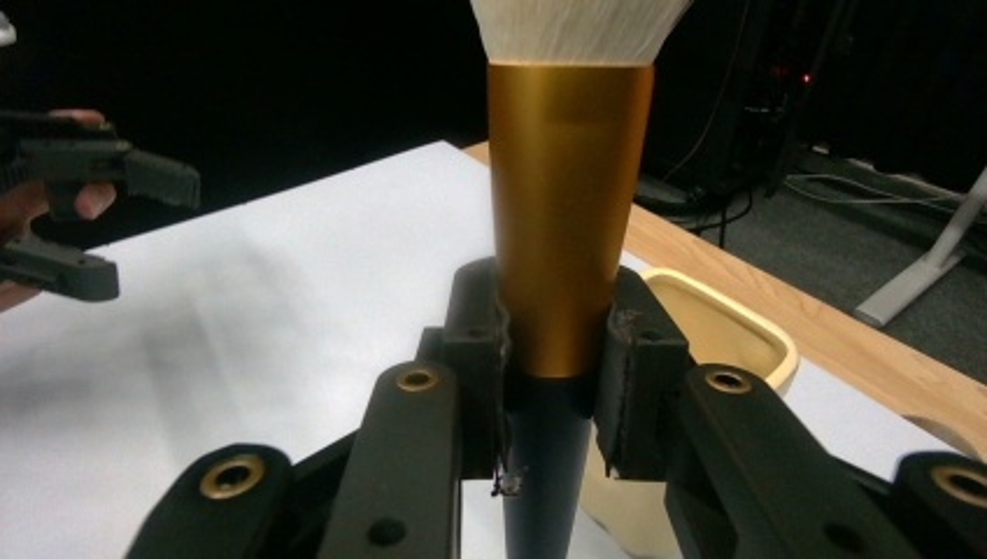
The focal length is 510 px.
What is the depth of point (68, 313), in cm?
40.3
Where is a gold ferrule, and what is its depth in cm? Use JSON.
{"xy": [566, 110], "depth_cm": 6.5}
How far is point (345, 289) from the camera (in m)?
0.420
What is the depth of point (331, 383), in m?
0.344
